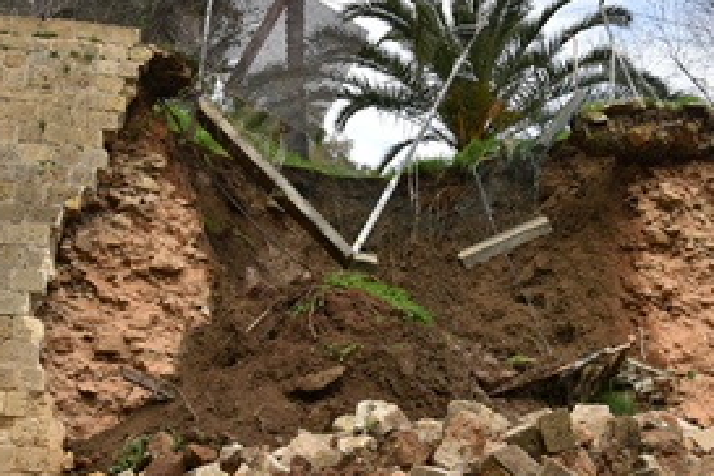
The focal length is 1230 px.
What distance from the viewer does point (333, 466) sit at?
331 inches

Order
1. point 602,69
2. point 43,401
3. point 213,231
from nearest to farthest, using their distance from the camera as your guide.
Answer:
point 43,401, point 213,231, point 602,69

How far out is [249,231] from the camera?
503 inches

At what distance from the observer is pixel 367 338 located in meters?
11.0

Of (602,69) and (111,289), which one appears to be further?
(602,69)

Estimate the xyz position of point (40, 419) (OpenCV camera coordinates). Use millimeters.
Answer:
(-2516, 1452, 9814)

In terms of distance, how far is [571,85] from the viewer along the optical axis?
637 inches

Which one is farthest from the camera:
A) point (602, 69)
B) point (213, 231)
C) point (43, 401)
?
point (602, 69)

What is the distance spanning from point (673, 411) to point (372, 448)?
413 cm

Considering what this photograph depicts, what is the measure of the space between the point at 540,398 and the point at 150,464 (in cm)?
375

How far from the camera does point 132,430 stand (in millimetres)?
10190

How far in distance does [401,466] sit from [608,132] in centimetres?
653

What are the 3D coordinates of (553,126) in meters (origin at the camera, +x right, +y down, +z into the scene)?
(2.28, -1.28, 14.27)

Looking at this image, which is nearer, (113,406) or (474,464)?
(474,464)

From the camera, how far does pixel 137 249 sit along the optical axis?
11.5 metres

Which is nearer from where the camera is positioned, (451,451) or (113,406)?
(451,451)

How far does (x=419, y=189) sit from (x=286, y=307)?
347 cm

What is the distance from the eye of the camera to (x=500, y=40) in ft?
53.5

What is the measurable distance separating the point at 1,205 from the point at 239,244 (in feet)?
8.73

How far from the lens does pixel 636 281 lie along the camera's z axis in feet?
43.2

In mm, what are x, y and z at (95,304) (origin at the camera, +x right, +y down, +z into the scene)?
(-2335, 604, 11083)

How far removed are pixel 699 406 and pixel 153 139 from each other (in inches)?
234

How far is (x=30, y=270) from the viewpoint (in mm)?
10394
